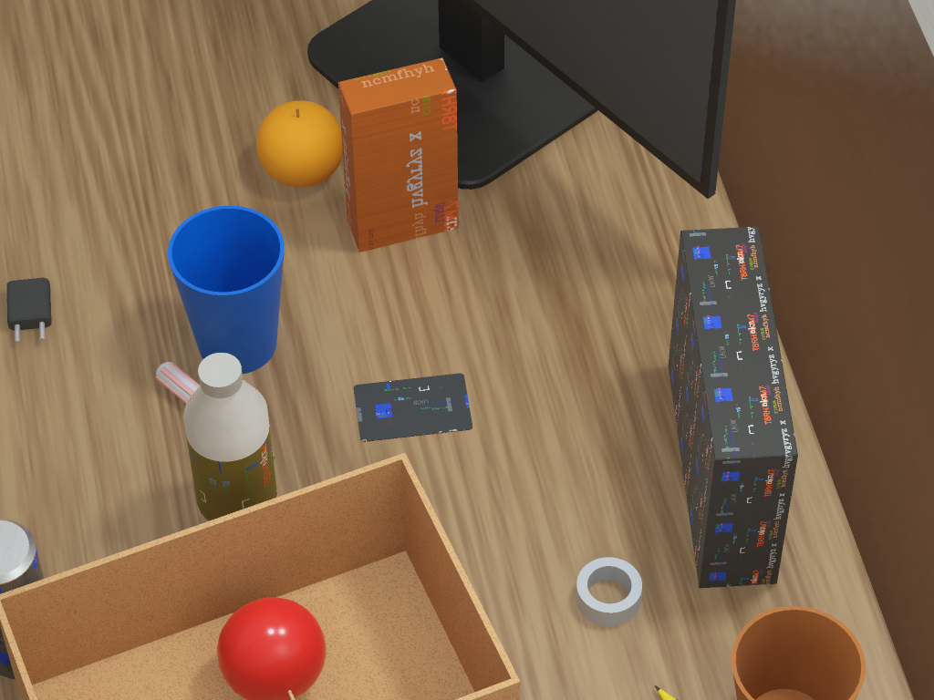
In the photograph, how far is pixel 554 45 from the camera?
2041mm

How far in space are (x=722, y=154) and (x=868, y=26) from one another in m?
0.583

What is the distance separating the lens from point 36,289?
2.051 metres

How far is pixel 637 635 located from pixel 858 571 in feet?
0.566

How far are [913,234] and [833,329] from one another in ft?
0.991

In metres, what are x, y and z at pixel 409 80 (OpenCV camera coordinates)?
(-0.043, -0.204, 1.982)

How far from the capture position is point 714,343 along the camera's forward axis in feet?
5.995

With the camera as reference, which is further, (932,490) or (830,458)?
(830,458)

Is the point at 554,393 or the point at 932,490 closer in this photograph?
the point at 554,393

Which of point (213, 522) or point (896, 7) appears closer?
point (213, 522)

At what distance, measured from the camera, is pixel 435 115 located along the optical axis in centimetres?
199.1

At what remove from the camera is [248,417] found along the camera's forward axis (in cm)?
183.0

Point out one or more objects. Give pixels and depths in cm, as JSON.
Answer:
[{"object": "bottle", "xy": [228, 440], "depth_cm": 183.0}]

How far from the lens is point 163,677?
6.077 feet

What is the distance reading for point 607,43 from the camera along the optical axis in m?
1.975

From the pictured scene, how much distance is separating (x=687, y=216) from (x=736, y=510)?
367 mm

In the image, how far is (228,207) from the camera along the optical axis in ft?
6.466

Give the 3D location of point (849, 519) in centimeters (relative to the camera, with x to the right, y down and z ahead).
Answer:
(36.2, 16.0, 247.1)
